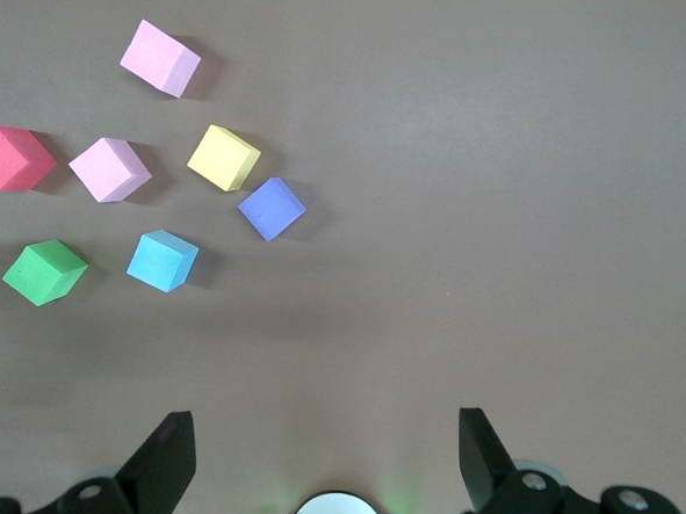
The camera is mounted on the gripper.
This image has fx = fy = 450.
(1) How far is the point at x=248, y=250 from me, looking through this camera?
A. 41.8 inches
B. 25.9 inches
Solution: B. 25.9 inches
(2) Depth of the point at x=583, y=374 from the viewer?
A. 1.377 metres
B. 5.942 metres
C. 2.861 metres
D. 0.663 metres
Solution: D. 0.663 metres
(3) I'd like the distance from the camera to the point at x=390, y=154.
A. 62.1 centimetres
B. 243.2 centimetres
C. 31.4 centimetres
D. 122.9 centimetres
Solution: A. 62.1 centimetres
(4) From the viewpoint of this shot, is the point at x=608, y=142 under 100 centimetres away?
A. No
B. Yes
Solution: B. Yes
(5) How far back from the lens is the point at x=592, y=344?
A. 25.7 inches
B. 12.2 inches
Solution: A. 25.7 inches
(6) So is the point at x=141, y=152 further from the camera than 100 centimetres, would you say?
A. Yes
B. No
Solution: B. No
